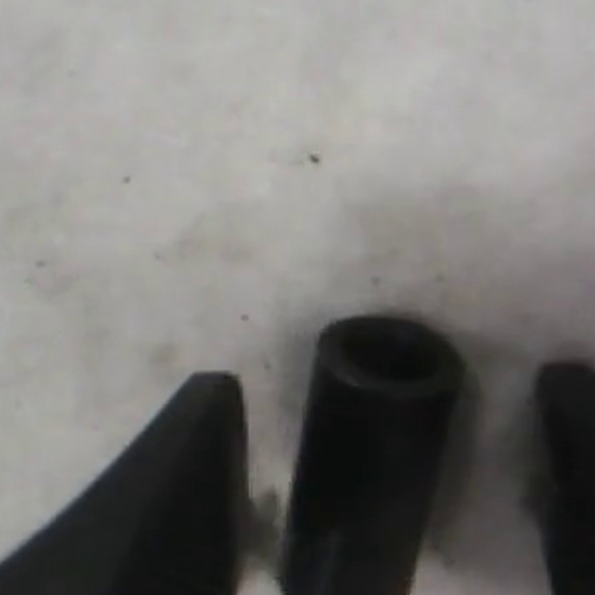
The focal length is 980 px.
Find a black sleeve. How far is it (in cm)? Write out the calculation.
Pixel: (373, 470)
Edges: (298, 458), (438, 486)
Size in the image = sqrt((438 - 298)**2 + (486 - 458)**2) = 143 px
Physical size ~ 1.8 cm
Depth = focal length * physical size / size in the image = 980 * 1.8 / 143 = 12.3 cm
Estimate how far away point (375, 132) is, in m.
0.120
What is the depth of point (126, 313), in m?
0.137
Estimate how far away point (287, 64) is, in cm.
12.0
